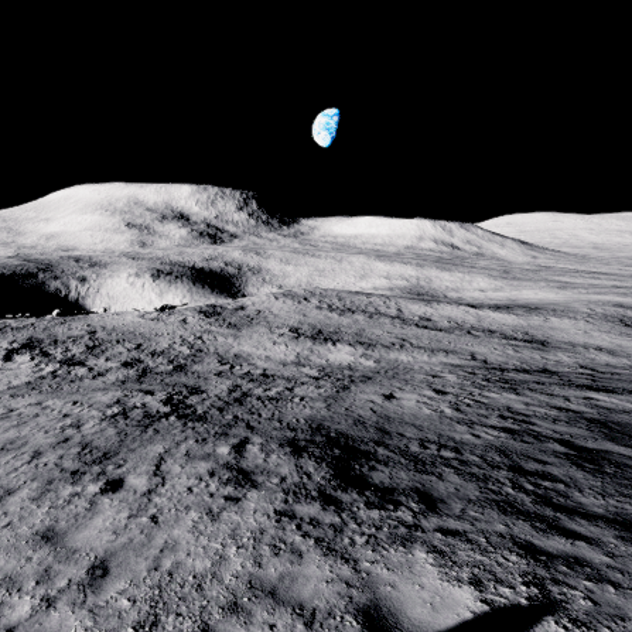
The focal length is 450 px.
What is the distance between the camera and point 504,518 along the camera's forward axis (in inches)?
333

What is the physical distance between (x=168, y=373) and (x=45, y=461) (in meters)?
16.2

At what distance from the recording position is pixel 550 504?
916cm

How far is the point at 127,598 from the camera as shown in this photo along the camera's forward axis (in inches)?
251

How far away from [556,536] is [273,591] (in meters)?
4.62

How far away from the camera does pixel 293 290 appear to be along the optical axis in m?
77.1

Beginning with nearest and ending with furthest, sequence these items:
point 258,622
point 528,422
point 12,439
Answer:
point 258,622 → point 12,439 → point 528,422

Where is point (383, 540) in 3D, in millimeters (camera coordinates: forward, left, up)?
(7758, -1101, -3587)

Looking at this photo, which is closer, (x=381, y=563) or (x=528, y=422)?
(x=381, y=563)

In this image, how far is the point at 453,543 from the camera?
24.7 ft

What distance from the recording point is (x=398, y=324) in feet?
170

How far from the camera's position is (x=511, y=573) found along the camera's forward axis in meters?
6.63

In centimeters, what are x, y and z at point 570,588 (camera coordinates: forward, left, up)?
(620, -326, -346)

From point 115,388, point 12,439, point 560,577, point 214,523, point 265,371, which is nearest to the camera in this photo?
point 560,577

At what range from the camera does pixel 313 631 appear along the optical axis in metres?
5.73

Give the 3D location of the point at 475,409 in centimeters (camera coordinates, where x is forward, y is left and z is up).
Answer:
(1787, -615, -353)

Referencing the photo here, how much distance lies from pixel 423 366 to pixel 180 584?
85.6ft

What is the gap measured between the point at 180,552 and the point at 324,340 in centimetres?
3388

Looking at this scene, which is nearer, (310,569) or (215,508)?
(310,569)

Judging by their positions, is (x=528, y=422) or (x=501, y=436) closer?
(x=501, y=436)

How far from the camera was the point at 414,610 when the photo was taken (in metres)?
5.99

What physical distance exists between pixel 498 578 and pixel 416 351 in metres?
31.2

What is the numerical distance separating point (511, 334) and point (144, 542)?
46552 millimetres
